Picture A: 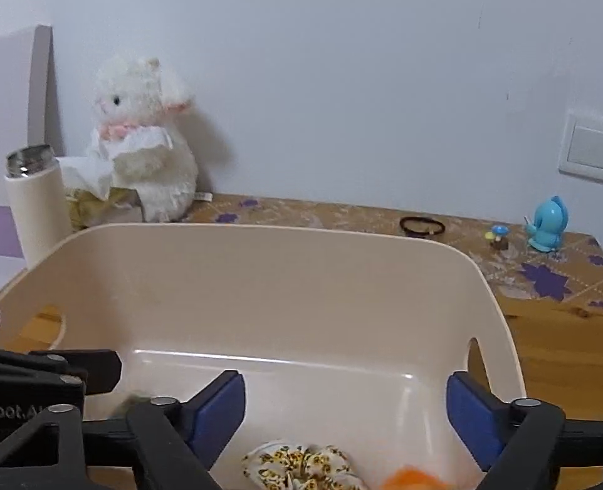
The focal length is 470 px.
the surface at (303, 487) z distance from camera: 0.248 m
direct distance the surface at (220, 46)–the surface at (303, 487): 0.555 m
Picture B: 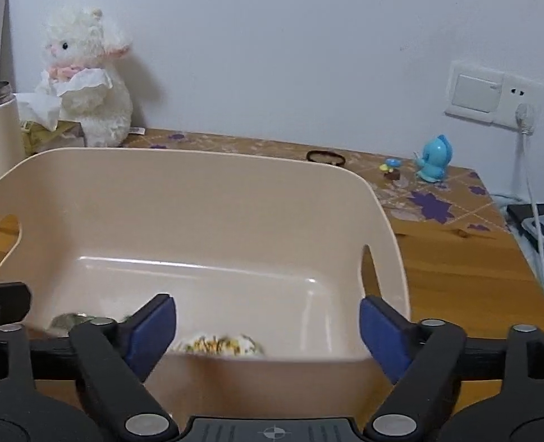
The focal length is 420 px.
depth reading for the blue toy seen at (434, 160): 0.579 m
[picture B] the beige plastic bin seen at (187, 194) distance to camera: 0.359 m
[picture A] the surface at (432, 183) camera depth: 0.623 m
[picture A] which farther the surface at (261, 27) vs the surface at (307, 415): the surface at (261, 27)
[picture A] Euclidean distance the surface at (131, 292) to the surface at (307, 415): 0.169 m
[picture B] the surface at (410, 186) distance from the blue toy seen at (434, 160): 0.056 m
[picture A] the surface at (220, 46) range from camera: 0.598 m
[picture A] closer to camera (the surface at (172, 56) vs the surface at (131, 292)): the surface at (131, 292)
